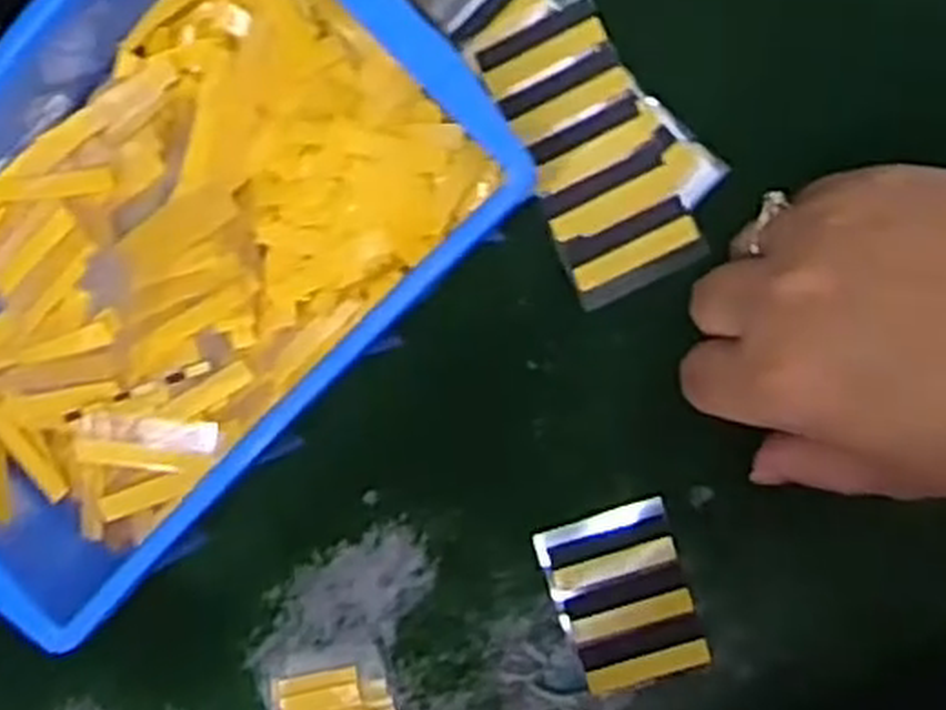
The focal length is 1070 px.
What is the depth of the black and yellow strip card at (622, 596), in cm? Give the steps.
Edge pixels: (595, 513), (649, 683)
True size ≈ 5.7 cm
Size in pixels = √((649 - 595)² + (683 - 513)²) = 178 px
Depth = focal length · true size / size in pixels = 1070 · 5.7 / 178 = 34.3 cm
